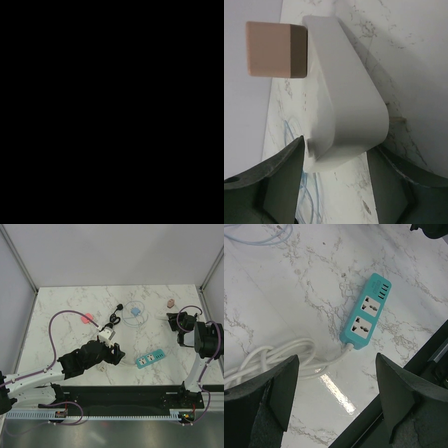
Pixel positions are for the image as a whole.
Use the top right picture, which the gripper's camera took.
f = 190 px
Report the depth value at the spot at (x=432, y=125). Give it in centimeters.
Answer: It's roughly 10.4 cm from the lens.
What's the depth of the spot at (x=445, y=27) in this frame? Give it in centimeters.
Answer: That's 9.4 cm.
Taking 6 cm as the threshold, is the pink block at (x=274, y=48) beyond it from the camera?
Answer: Yes
